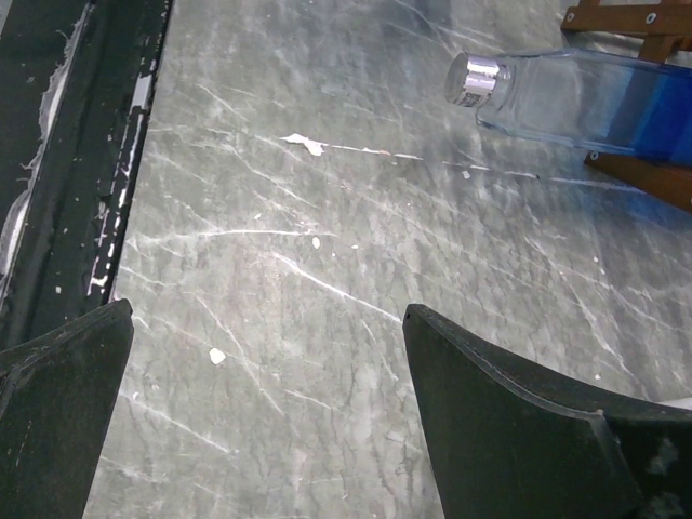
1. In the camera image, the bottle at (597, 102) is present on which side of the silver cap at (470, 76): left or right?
right
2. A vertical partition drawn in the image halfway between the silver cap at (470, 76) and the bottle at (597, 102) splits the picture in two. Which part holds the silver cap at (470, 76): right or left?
left
